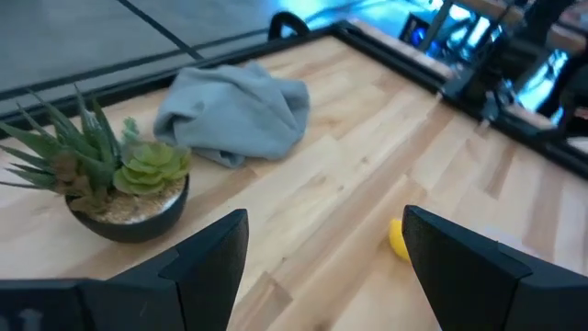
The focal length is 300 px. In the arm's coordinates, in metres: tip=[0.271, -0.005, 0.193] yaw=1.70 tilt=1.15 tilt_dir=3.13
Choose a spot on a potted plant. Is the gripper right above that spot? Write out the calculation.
Potted plant: at (116, 179)
Spot straight below the gripper: below the image
Gap right in the image ≈ -0.131 m
Gap up in the image ≈ 0.109 m
Image right, in the arm's axes = (cos(yaw), sin(yaw)) = (cos(1.70), sin(1.70)) = (-0.129, 0.992)
Image up, in the arm's axes = (-sin(yaw), cos(yaw)) = (-0.992, -0.129)
Move = gap right × image right + gap up × image up = -0.131 × (-0.129, 0.992) + 0.109 × (-0.992, -0.129) = (-0.091, -0.144) m
Target = tip + move = (0.271, -0.005) + (-0.091, -0.144) = (0.180, -0.149) m
Length of the move = √((-0.091)² + (-0.144)²) = 0.170 m
Lined up (within 0.02 m)? 0.170 ≥ 0.02, so no
